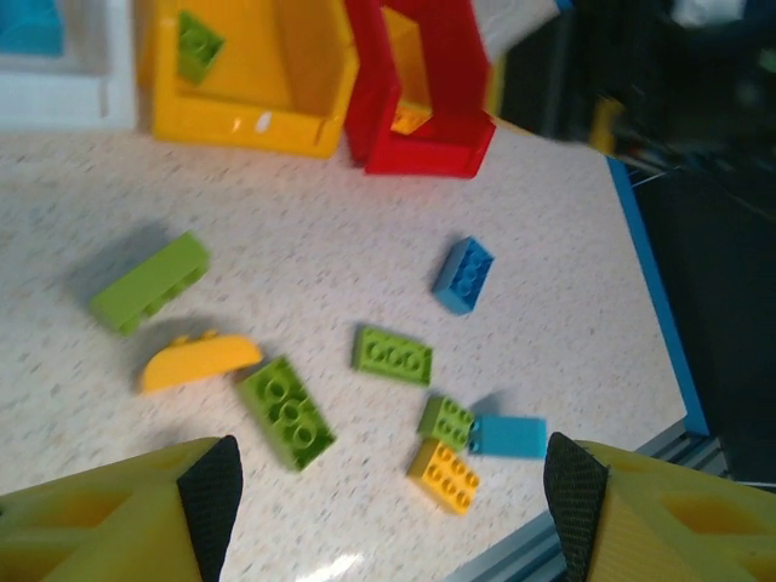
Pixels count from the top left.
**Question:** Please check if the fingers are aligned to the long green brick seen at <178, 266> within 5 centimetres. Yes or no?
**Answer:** no

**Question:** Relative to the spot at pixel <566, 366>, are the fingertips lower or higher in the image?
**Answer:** The fingertips are lower in the image.

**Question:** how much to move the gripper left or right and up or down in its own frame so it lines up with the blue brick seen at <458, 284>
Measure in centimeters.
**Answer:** The sideways and vertical offset from the gripper's axis to the blue brick seen at <458, 284> is 5.2 centimetres to the right and 10.1 centimetres down.

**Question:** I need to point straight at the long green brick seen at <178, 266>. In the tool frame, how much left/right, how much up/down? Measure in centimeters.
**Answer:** To line the gripper up with the long green brick seen at <178, 266> in its own frame, it should move 11.8 centimetres to the left and 3.2 centimetres down.

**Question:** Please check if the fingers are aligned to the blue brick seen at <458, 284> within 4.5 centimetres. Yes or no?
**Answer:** no

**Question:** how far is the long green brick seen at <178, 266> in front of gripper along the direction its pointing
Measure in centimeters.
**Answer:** The long green brick seen at <178, 266> is 16.5 centimetres ahead.

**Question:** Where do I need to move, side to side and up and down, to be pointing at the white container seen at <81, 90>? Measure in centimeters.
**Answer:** Move the gripper 16.3 centimetres to the left and 5.5 centimetres up.

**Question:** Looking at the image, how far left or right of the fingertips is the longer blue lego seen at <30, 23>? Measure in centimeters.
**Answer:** 19.4 centimetres to the left, approximately.

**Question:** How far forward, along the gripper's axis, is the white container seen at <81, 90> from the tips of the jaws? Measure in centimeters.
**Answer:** 19.1 centimetres or so.

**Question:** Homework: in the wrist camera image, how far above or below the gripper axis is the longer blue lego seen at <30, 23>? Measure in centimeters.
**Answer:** That's 8.6 centimetres up, gripper frame.

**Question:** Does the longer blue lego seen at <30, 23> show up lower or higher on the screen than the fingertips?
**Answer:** The longer blue lego seen at <30, 23> is higher in the picture.

